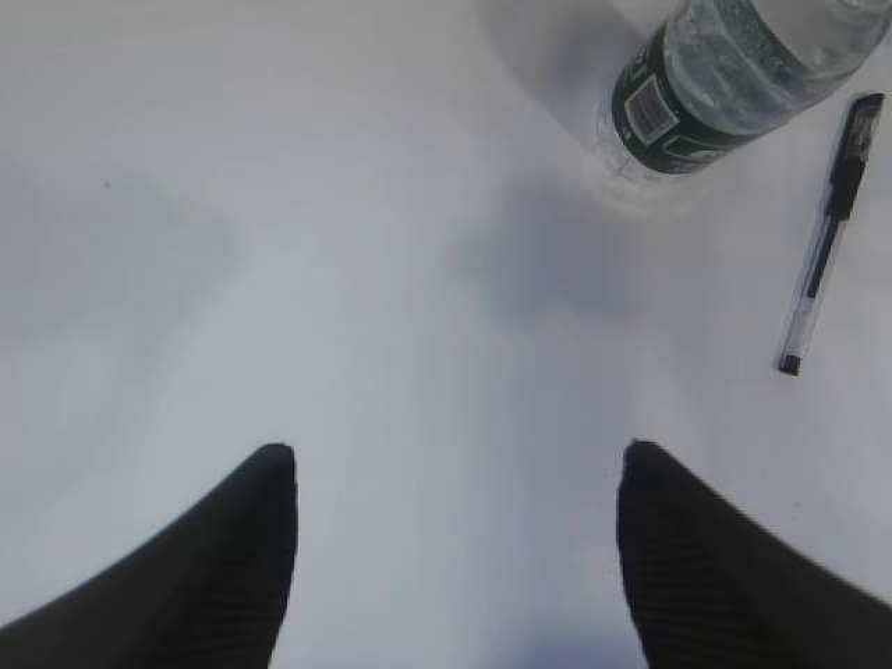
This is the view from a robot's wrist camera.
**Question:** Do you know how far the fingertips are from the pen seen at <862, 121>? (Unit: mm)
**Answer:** about 330 millimetres

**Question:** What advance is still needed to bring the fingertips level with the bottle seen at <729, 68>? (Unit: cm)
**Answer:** about 13.9 centimetres

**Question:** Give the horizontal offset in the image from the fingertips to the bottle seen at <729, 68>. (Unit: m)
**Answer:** 0.089 metres to the right

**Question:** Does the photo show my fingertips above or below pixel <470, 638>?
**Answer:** above

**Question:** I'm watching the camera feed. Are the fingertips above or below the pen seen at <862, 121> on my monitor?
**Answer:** below

